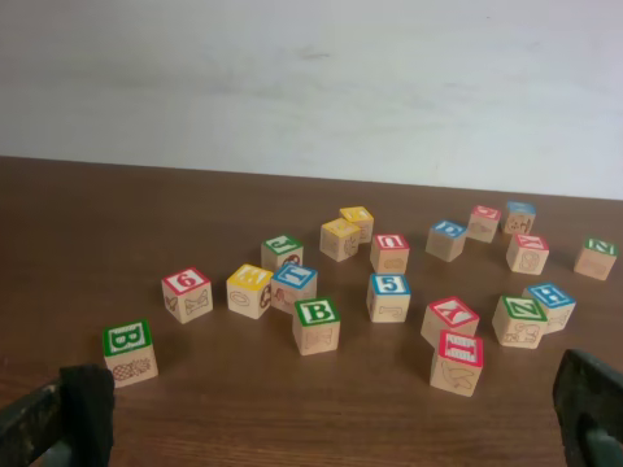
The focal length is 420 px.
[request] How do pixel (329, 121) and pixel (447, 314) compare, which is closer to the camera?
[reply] Out of pixel (329, 121) and pixel (447, 314), closest to the camera is pixel (447, 314).
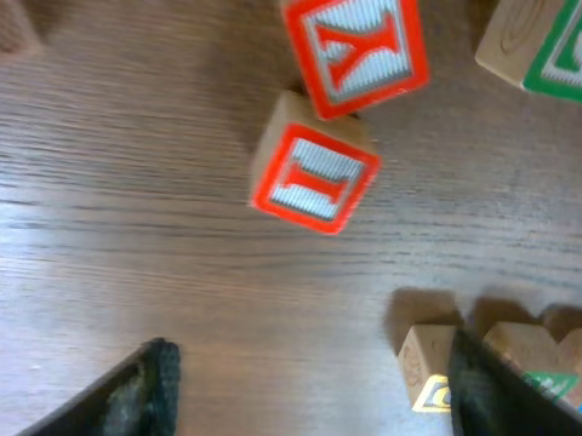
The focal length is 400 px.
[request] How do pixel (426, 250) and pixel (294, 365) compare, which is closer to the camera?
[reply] Out of pixel (426, 250) and pixel (294, 365), closest to the camera is pixel (426, 250).
